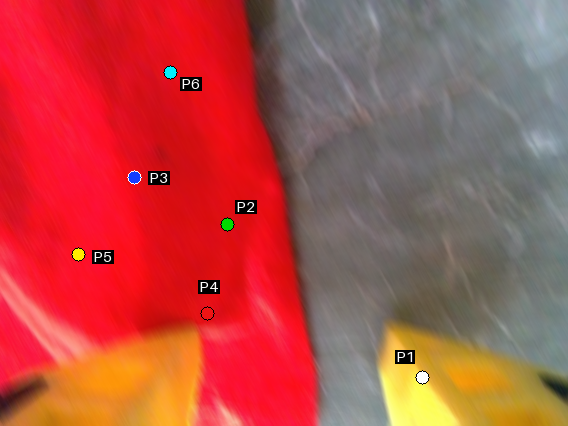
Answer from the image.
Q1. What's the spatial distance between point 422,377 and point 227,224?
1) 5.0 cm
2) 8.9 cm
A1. 1

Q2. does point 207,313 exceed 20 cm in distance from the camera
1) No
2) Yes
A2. 1

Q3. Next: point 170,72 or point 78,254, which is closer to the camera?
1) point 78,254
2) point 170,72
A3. 2

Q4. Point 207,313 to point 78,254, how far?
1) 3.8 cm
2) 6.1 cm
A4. 1

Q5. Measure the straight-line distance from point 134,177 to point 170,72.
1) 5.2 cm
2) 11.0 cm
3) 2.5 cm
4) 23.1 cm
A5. 3

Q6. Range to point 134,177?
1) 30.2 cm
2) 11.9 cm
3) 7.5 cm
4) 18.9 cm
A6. 3

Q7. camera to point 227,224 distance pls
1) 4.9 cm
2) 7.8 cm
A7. 2

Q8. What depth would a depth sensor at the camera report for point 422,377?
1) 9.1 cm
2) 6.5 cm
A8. 2

